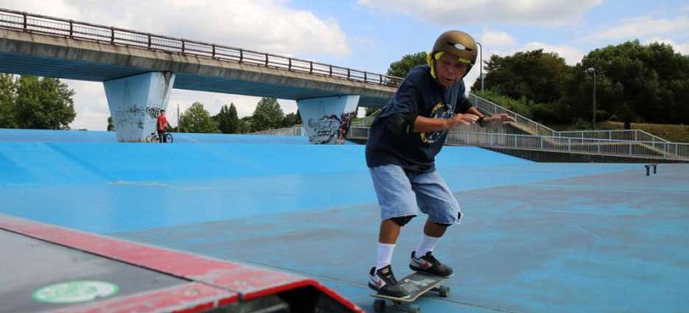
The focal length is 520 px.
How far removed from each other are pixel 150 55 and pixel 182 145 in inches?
195

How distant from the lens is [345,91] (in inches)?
1264

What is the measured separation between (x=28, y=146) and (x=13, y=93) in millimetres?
55928

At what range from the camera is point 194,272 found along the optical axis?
5.99 ft

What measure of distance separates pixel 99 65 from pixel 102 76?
8.40 ft

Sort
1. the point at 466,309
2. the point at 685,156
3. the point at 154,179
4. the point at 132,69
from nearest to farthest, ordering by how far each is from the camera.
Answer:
the point at 466,309 → the point at 154,179 → the point at 132,69 → the point at 685,156

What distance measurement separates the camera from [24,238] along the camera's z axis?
8.70 ft

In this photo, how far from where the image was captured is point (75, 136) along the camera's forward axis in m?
25.3

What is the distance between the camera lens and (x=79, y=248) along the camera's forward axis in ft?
7.59

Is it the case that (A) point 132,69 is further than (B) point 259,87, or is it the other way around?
(B) point 259,87

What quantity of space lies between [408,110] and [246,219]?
15.3ft

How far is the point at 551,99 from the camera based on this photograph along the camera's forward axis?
67688mm

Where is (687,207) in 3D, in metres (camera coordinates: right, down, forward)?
(5.51, 0.81, 8.38)

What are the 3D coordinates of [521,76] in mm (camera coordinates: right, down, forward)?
(23742, -10662, 70000)

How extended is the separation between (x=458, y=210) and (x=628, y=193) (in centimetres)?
881

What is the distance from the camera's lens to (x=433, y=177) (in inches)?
144

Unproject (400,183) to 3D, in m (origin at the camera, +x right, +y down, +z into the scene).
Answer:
(0.36, 0.17, 3.34)

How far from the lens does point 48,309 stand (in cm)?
147

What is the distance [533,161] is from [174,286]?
3146cm

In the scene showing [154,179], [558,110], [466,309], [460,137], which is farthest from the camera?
[558,110]

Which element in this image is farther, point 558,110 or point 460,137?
point 558,110

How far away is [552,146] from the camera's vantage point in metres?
31.0

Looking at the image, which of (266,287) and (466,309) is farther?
(466,309)
